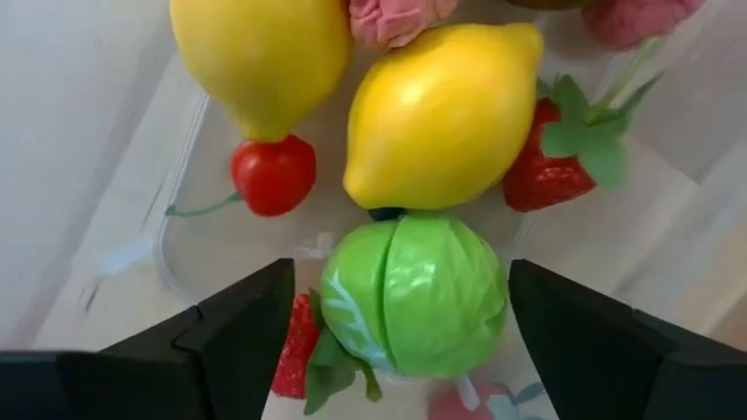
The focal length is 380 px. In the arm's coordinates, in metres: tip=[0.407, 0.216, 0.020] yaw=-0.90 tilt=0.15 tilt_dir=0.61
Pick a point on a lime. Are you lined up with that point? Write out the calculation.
Lime: pixel (412, 294)
Going straight down, the gripper lands at: (411, 279)
Error right in the picture ~ -0.002 m
Error up in the picture ~ 0.003 m
Picture right, in the arm's axes = (cos(yaw), sin(yaw)) = (cos(-0.90), sin(-0.90)) = (0.622, -0.783)
Picture up, in the arm's axes = (-sin(yaw), cos(yaw)) = (0.783, 0.622)
Move = error right * picture right + error up * picture up = -0.002 * (0.622, -0.783) + 0.003 * (0.783, 0.622) = (0.001, 0.003) m
New position = tip + move = (0.407, 0.216) + (0.001, 0.003) = (0.408, 0.219) m
Length of the move = sqrt(0.001**2 + 0.003**2) = 0.003 m
Lined up (within 0.02 m)? 0.003 < 0.02, so yes
